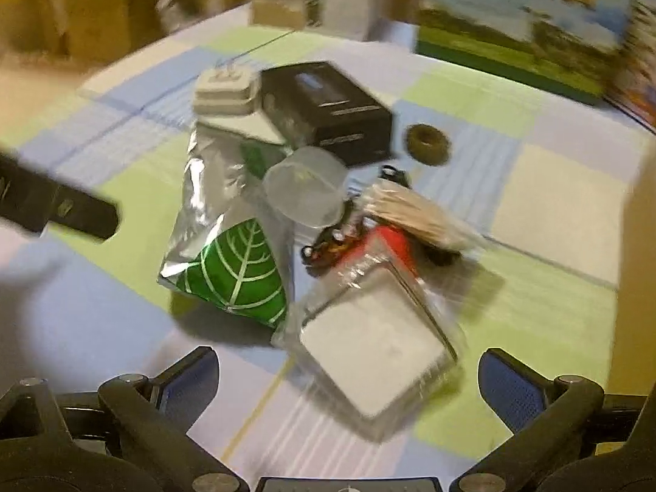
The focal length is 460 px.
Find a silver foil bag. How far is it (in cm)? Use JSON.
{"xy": [229, 250], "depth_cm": 24.4}
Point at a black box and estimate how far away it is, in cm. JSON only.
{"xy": [314, 105], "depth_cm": 36.1}
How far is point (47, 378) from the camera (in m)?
0.205
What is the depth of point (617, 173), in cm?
43.0
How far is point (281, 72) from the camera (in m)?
0.405
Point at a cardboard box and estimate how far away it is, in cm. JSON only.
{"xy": [533, 12], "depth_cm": 49.4}
